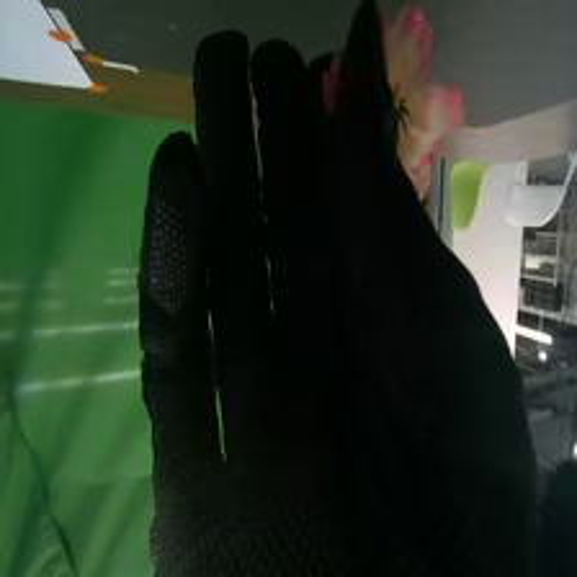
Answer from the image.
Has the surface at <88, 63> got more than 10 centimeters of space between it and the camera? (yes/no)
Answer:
Yes.
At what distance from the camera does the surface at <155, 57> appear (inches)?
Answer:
9.2 inches.
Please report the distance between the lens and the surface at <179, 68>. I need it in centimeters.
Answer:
25.0 centimeters.
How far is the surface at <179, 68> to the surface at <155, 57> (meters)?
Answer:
0.021 meters.
